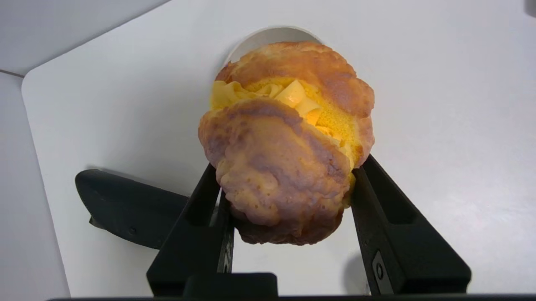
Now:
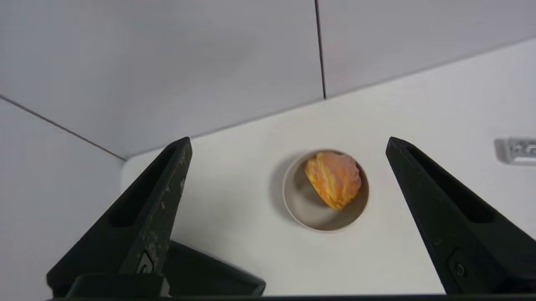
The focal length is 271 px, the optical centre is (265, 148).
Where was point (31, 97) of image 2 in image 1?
out of view
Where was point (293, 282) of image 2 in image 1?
hidden
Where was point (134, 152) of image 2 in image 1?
[33, 68]
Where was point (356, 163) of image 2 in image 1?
[321, 44]
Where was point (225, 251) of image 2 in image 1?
[172, 178]
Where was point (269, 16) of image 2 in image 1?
out of view
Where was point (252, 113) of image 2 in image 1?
out of view
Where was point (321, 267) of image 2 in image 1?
hidden
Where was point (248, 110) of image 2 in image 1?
out of view
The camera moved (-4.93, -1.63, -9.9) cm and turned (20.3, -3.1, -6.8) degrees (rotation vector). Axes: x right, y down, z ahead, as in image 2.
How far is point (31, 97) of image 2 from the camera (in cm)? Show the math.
Same point in image 1: out of view, so can't triangulate
Estimated depth ≈ 35.3 cm
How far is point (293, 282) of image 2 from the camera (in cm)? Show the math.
Same point in image 1: hidden, so can't triangulate
Estimated depth ≈ 37.1 cm
